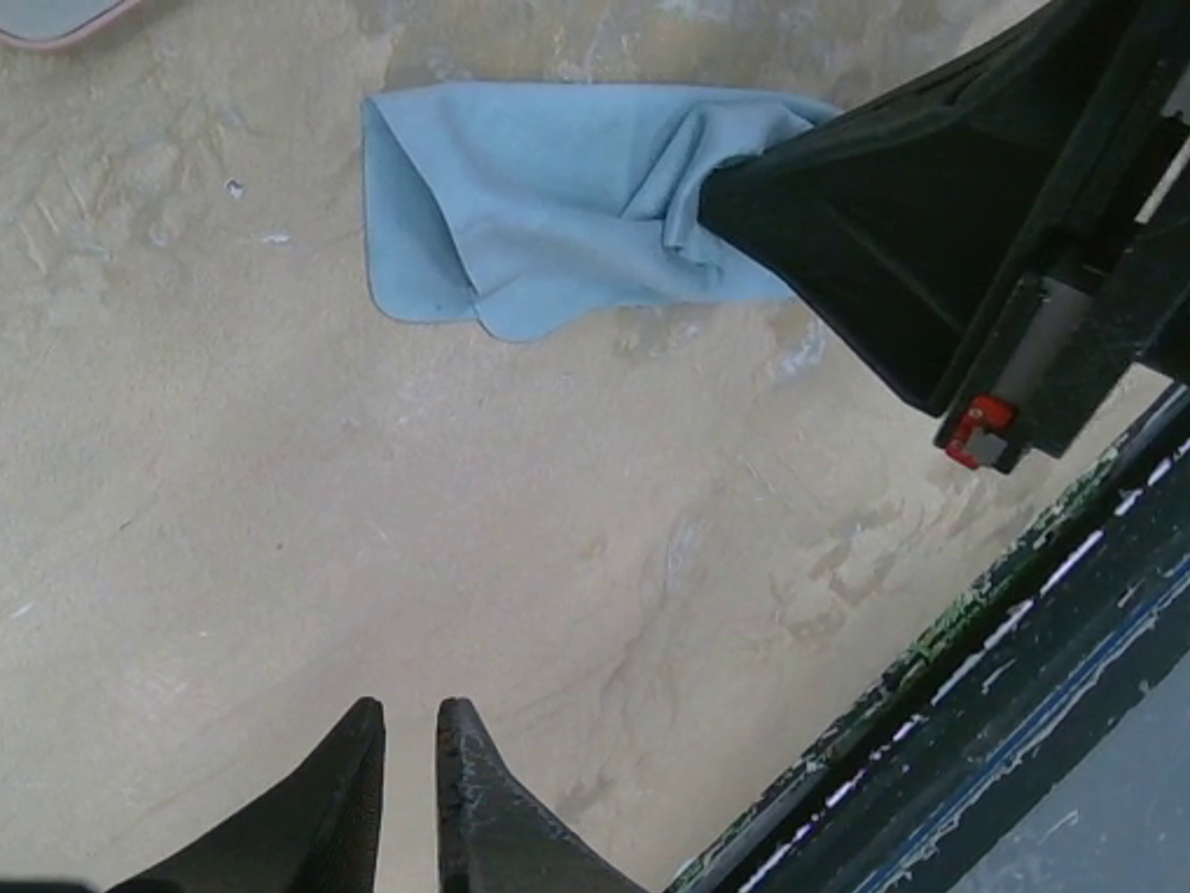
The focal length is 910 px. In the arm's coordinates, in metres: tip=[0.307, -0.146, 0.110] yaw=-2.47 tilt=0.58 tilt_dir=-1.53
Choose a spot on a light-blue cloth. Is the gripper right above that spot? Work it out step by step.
Light-blue cloth: pixel (527, 204)
Where the gripper would land: (289, 535)
Gap right in the picture ≈ 0.061 m
Gap up in the picture ≈ 0.080 m
Picture right, in the arm's axes = (cos(yaw), sin(yaw)) = (cos(-2.47), sin(-2.47)) = (-0.783, -0.622)
Picture up, in the arm's axes = (-sin(yaw), cos(yaw)) = (0.622, -0.783)
Move = gap right · picture right + gap up · picture up = 0.061 · (-0.783, -0.622) + 0.080 · (0.622, -0.783) = (0.002, -0.101) m
Target = tip + move = (0.307, -0.146) + (0.002, -0.101) = (0.309, -0.247) m
Distance to move = √(0.002² + (-0.101)²) = 0.101 m
Lined up (within 0.02 m)? 0.101 ≥ 0.02, so no
